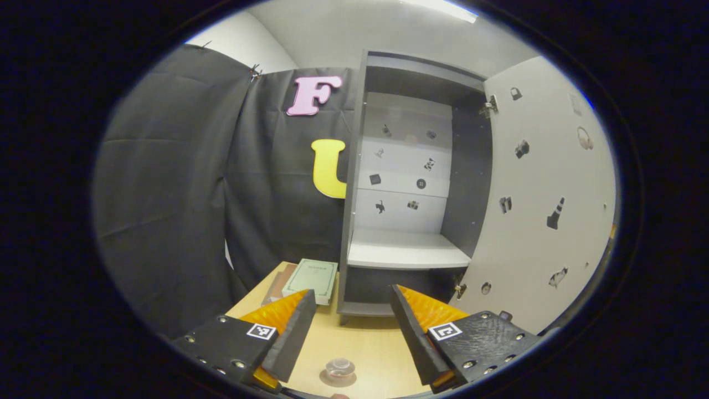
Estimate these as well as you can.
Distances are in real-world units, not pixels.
est. distance point (251,309) to point (284,245) = 45.5 centimeters.
depth at point (248,240) = 83.5 centimeters.
deeper of point (284,245) and point (457,164) = Point (284,245).
